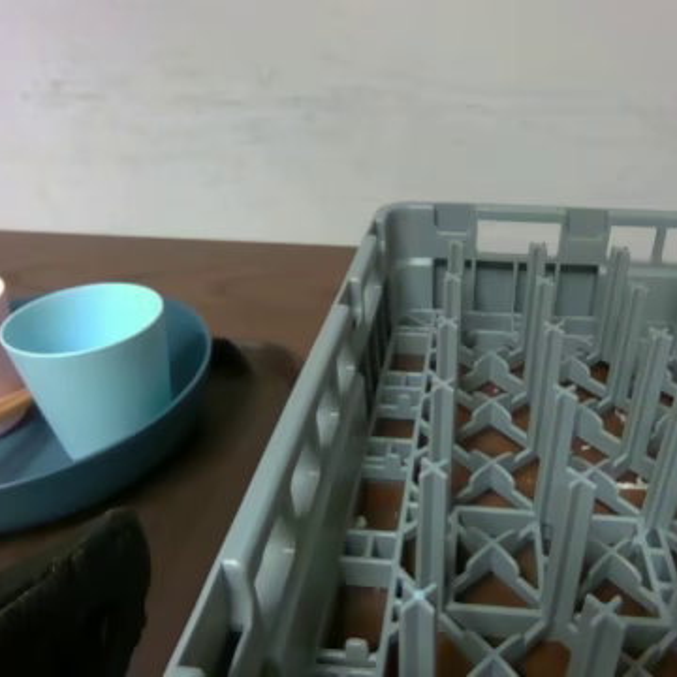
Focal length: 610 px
How far must the arm move sideways so the gripper is aligned with the blue plate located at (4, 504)?
1: 7.6 inches left
2: 7.6 inches right
Answer: 1
How far must the end effector move forward until its tips are level with the blue plate?
1: 3.6 inches
2: 5.6 inches
Answer: 2
